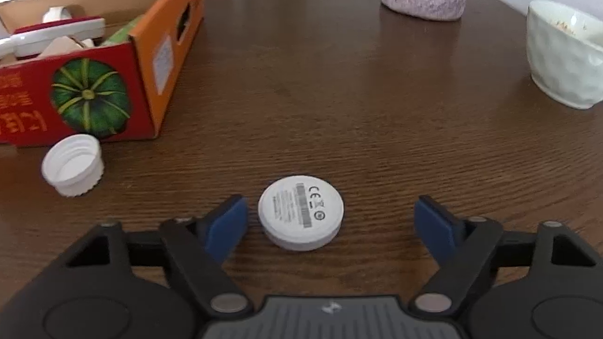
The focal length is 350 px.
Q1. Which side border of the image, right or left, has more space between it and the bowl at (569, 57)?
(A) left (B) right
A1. (A) left

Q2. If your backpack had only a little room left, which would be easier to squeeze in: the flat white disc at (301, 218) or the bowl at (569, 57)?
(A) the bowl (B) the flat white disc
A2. (B) the flat white disc

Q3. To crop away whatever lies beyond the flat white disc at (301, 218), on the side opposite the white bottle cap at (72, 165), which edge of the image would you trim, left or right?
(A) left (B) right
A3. (B) right

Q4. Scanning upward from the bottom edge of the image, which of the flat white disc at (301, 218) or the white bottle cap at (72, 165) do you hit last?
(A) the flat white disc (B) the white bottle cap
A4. (B) the white bottle cap

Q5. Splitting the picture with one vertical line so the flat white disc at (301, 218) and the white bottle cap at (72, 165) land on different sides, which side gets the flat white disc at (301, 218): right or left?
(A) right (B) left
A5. (A) right

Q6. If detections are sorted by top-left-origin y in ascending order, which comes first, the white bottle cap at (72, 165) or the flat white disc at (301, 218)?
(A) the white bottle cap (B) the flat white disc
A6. (A) the white bottle cap

